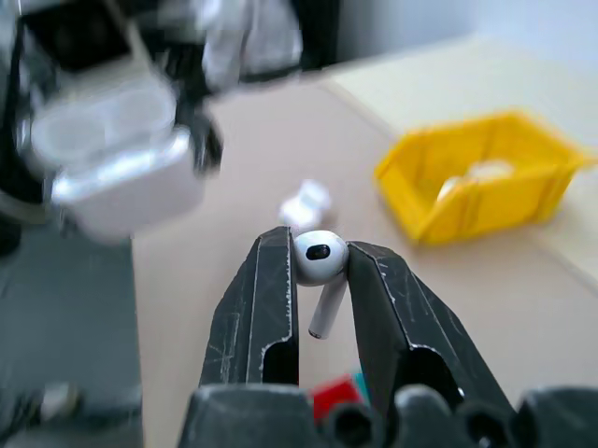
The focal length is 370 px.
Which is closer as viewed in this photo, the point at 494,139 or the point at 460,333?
the point at 460,333

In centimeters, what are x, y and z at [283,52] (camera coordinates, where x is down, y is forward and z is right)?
(-51.6, 110.8, -3.5)

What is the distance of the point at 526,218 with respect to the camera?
1.207 feet

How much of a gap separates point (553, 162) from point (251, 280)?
0.394 m

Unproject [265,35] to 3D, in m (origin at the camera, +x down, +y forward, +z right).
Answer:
(-0.551, 1.069, -0.086)

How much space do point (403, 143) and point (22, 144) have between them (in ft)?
1.140

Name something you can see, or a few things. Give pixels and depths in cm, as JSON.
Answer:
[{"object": "earbuds", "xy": [320, 260], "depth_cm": 9.4}]

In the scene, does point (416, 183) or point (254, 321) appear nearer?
point (254, 321)

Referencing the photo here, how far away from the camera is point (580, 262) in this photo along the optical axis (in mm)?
326

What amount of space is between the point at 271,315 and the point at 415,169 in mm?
391

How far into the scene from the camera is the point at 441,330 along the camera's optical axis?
0.062 metres

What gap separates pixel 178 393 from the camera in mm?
281

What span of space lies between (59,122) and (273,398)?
12.2 cm

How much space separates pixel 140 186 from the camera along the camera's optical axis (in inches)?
5.00

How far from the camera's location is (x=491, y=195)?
1.089 ft

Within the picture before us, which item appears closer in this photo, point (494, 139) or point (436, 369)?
point (436, 369)

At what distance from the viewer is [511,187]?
1.088ft

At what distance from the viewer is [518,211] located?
357 mm
